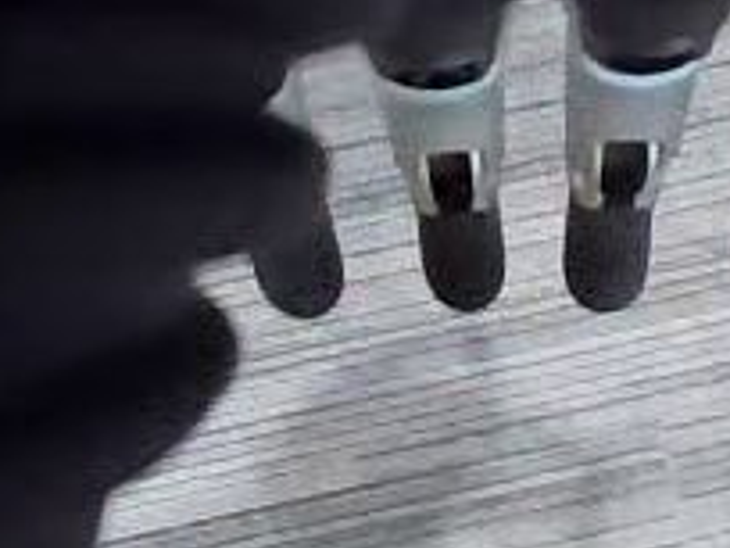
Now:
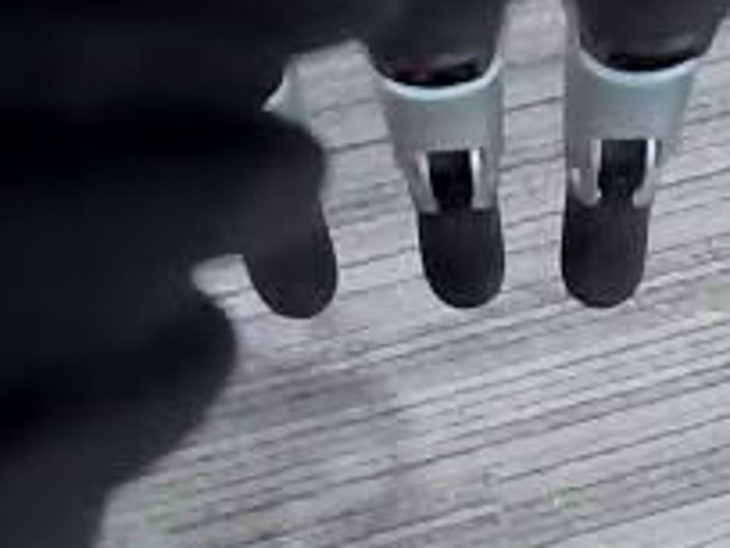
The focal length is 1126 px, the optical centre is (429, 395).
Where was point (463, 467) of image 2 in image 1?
[634, 413]
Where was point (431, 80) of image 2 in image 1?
on the gripper
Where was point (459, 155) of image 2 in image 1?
on the gripper
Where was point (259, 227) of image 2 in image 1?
on the gripper
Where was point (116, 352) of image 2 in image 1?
on the gripper
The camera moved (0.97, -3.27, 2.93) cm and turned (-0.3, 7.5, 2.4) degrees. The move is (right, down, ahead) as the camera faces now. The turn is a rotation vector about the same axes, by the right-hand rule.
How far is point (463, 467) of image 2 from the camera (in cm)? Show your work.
Same point in image 1: (634, 413)
Lens distortion: small
Corrected for the turn = (634, 413) rotated by (0.3, -7.5, -2.4) degrees = (485, 401)
Shift in y = 401 - 467 = -66 px
Pixels from centre = 401 - 395 = 6 px
Depth = (focal length * move down - pixels from centre * move ahead) / shift = (1126 * (-3.27) - 6 * 2.93) / (-66) = (-3682.02 - 17.58) / (-66) = -3699.6 / (-66) = 56.1 cm
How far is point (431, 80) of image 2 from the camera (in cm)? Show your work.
Same point in image 1: it moves with the camera, so can't triangulate
Estimated depth: about 16.0 cm
